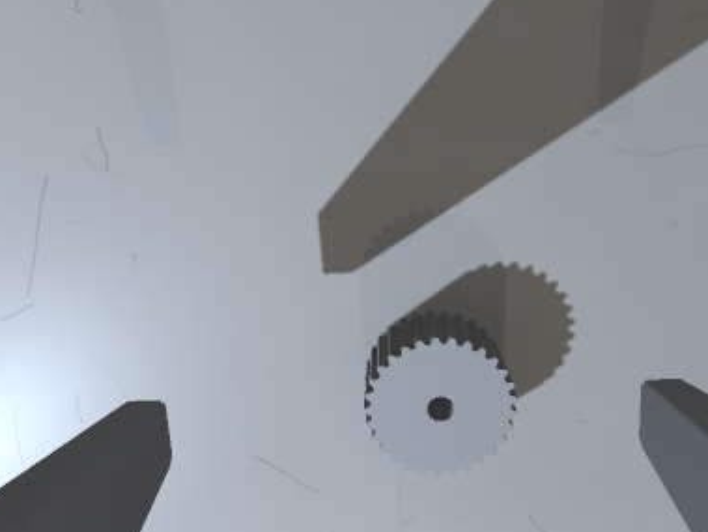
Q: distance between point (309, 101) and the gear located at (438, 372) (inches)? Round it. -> My estimate is 3 inches.
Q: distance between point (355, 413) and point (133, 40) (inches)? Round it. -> My estimate is 4 inches.
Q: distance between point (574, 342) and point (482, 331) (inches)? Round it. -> My estimate is 1 inch.
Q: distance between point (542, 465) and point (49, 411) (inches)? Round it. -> My estimate is 5 inches.
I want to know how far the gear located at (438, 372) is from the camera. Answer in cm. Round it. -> The camera is 14 centimetres from the gear located at (438, 372).
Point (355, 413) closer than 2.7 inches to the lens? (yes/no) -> no
